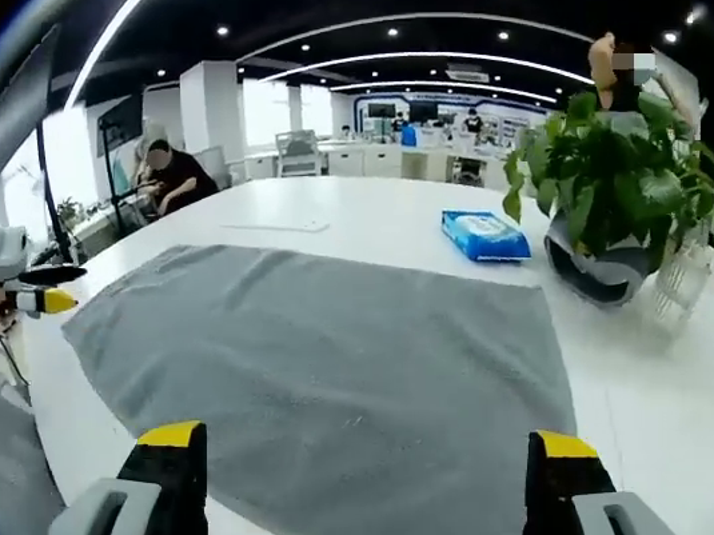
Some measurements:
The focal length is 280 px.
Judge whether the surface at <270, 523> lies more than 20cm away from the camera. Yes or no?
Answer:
No.
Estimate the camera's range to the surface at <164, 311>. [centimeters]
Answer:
31.5cm.
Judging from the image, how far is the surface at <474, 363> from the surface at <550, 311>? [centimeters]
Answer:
14.8cm.
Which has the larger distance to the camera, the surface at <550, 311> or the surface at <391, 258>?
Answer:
The surface at <391, 258>.
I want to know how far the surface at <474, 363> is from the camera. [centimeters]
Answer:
22.5cm.
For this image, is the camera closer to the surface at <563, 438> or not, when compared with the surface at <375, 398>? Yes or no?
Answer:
Yes.
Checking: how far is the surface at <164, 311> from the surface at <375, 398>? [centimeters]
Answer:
30.2cm.
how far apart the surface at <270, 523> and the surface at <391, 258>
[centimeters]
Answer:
37.0cm.
